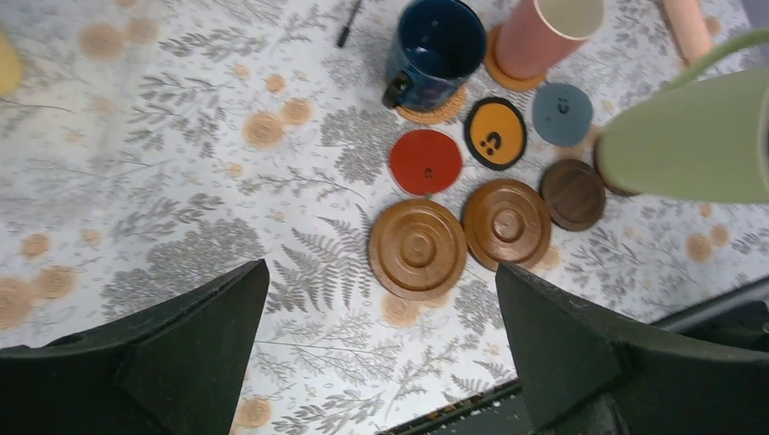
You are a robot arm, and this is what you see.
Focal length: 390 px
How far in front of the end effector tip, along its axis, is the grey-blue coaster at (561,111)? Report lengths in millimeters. To be level with the grey-blue coaster at (561,111), the gripper must still advance 341 mm.
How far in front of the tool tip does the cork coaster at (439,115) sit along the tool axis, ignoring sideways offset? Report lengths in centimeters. The approach depth from the fingertips to the cork coaster at (439,115) is about 30.2 cm.
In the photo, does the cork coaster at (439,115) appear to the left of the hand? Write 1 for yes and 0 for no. 0
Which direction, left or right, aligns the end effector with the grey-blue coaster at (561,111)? Relative to the gripper, the grey-blue coaster at (561,111) is on the right.
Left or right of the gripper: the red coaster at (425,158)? Relative to my fingers, the red coaster at (425,158) is on my right.
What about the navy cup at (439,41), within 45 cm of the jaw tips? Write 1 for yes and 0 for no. 1
